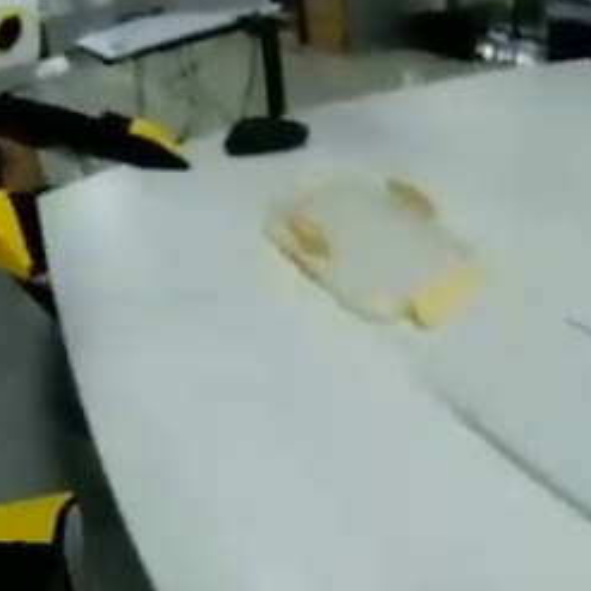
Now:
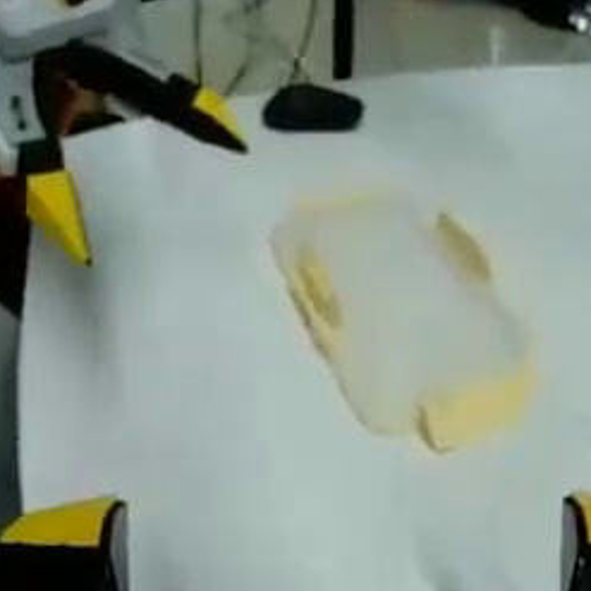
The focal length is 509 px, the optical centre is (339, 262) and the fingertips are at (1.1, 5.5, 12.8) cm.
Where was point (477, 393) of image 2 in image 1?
[448, 288]
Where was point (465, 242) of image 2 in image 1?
[418, 198]
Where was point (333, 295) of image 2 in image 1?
[322, 238]
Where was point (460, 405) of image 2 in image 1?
[438, 295]
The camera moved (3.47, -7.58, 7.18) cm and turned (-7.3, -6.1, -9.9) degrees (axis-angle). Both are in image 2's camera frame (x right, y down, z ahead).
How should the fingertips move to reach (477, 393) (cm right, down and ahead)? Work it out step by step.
Match in image 1: (448, 288)
Lens distortion: small
Corrected for the turn = (448, 288) rotated by (7.3, 6.1, 9.9) degrees = (505, 247)
Shift in y = 247 - 393 = -146 px
Pixels from centre = 247 - 262 = -15 px
Depth = (focal length · move down - pixels from centre · move ahead) / shift = (509 · (-7.58) - (-15) · 7.18) / (-146) = (-3858.22 - (-107.7)) / (-146) = -3750.52 / (-146) = 25.7 cm
Right of the camera ≈ 7.4 cm
Down from the camera ≈ 7.0 cm
From the fingertips = (right, down, depth) - fingertips = (7.4, 7.0, 25.7) - (1.1, 5.5, 12.8) = (6.3, 1.5, 12.9) cm
Between the fingers? no
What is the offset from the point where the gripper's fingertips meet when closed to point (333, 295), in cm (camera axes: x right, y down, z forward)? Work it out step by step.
Match in image 1: (322, 238)
Lens distortion: small
Corrected for the turn = (322, 238) rotated by (7.3, 6.1, 9.9) degrees = (386, 174)
Shift in y = 174 - 295 = -121 px
Pixels from centre = 174 - 262 = -88 px
Depth = (focal length · move down - pixels from centre · move ahead) / shift = (509 · (-7.58) - (-88) · 7.18) / (-121) = (-3858.22 - (-631.84)) / (-121) = -3226.38 / (-121) = 26.7 cm
Right of the camera = (x - centre x) · depth / focal length = (333 - 339) · 26.7 / 509 = -0.3 cm
Down from the camera = (y - centre y) · depth / focal length = (295 - 262) · 26.7 / 509 = 1.7 cm
From the fingertips = (right, down, depth) - fingertips = (-0.3, 1.7, 26.7) - (1.1, 5.5, 12.8) = (-1.4, -3.8, 13.9) cm
Between the fingers? no
